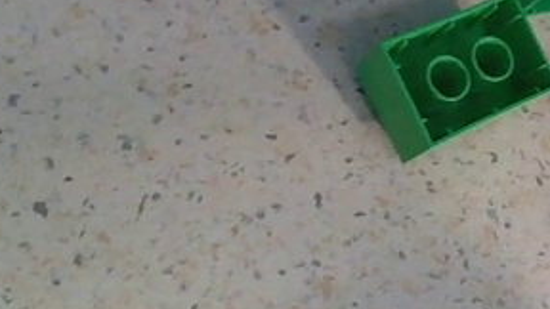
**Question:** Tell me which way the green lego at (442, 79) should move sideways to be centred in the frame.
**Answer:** Left

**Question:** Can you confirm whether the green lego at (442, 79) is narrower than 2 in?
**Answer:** Yes

